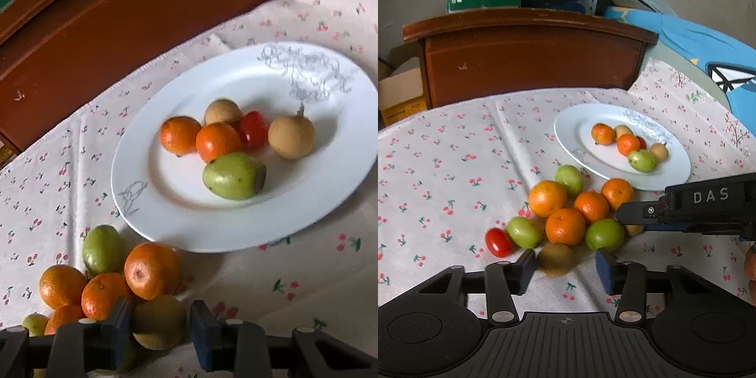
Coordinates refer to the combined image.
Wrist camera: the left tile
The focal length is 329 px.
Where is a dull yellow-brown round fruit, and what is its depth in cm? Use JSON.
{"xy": [160, 322], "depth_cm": 15.3}
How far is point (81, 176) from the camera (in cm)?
30.8
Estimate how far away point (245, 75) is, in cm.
25.3
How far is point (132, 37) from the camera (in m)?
0.332
